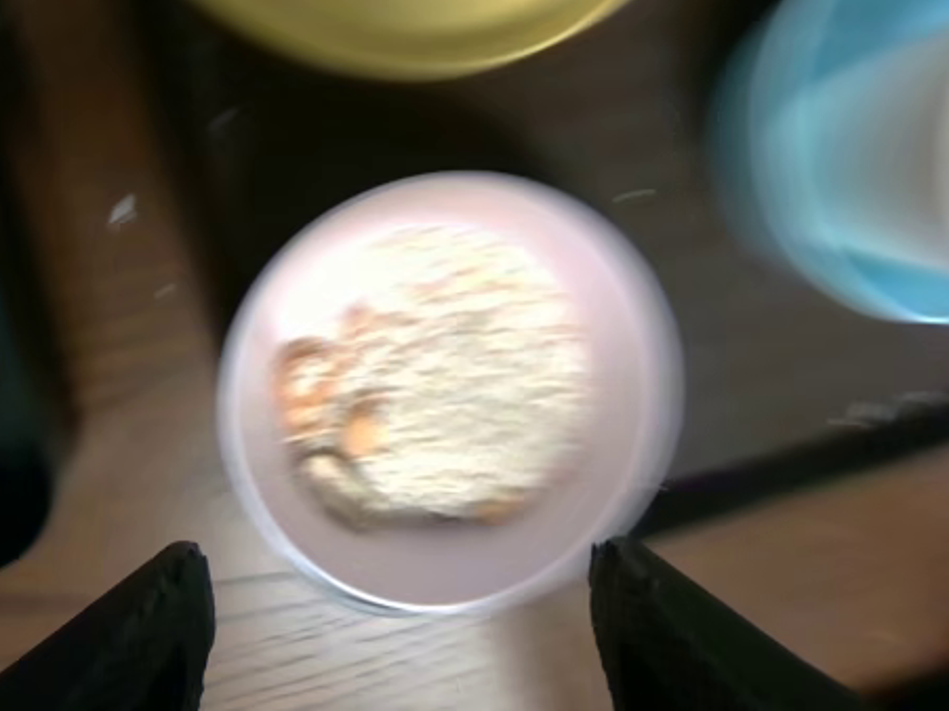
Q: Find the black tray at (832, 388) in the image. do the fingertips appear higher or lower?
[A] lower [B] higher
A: A
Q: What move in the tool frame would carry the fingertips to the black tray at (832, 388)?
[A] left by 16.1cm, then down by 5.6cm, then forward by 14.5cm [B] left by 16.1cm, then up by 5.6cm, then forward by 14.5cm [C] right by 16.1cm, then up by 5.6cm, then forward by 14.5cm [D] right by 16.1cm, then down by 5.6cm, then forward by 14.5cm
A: D
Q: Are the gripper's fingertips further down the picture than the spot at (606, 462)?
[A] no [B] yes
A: B
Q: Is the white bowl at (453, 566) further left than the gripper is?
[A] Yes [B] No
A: B
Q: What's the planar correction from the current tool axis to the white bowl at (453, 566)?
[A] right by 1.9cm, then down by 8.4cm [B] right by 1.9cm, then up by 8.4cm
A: A
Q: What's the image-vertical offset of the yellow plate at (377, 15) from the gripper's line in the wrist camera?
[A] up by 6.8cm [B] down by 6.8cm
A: A
